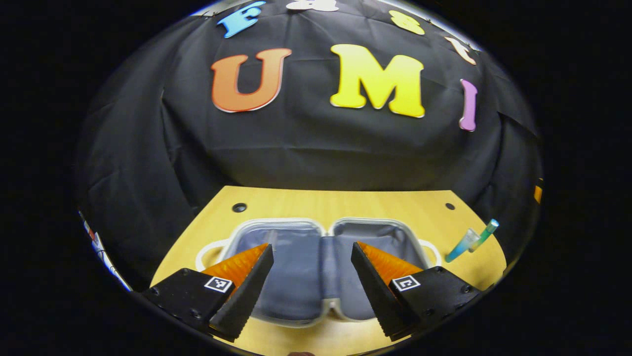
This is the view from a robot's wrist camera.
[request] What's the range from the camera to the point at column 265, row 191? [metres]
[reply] 0.559 m
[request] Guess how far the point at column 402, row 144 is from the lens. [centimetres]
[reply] 48.4 cm
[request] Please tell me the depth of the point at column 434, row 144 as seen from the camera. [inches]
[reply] 18.6 in
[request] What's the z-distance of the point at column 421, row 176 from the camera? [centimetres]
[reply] 54.4 cm
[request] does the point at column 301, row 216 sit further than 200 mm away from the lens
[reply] Yes
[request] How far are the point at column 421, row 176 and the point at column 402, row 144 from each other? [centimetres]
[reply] 19.4 cm
